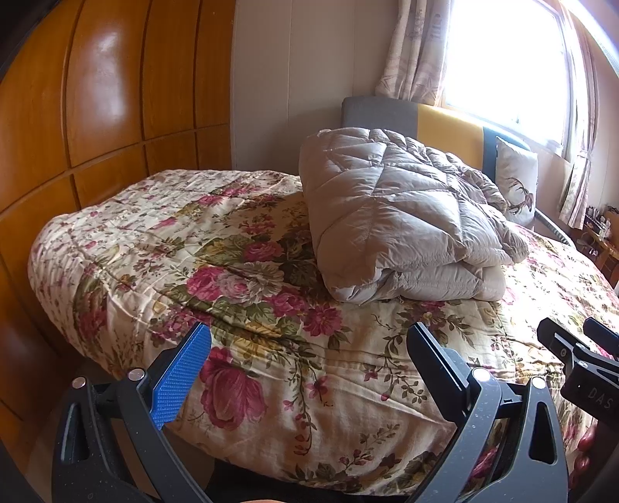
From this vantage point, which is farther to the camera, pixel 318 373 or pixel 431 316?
pixel 431 316

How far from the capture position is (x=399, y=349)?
0.606 ft

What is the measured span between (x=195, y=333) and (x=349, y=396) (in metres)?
0.126

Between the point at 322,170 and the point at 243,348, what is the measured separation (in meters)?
0.260

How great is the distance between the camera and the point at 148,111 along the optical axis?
2.492 feet

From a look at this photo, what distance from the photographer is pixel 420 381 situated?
0.159 meters

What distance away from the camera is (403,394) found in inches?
5.99

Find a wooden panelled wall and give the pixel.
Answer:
(97, 117)

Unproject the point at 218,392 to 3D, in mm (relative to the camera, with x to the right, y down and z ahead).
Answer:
(-76, 111, 164)

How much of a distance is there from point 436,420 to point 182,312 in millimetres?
247

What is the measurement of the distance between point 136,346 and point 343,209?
0.867 feet

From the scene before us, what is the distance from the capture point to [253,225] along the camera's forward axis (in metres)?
0.396

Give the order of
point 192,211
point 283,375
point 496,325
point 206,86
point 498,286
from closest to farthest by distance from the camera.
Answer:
point 283,375 → point 496,325 → point 498,286 → point 192,211 → point 206,86

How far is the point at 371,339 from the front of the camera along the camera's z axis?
0.197 meters

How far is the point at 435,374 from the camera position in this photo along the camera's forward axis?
0.074 meters

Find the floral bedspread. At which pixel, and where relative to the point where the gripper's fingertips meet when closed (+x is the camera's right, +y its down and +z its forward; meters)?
(215, 263), offset (-0.121, -0.028, 0.158)

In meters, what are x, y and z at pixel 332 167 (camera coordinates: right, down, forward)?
(0.032, -0.129, 0.321)

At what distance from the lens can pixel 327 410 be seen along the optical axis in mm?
153

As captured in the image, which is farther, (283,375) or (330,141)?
(330,141)
